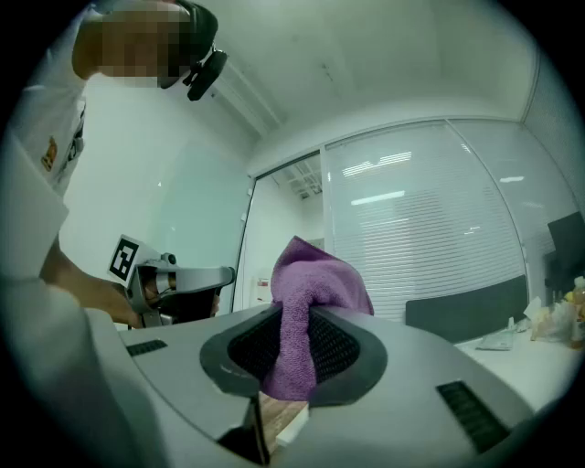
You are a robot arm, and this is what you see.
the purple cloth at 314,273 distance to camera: 4.3 inches
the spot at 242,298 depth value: 61.1 inches
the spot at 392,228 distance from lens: 28.7 inches
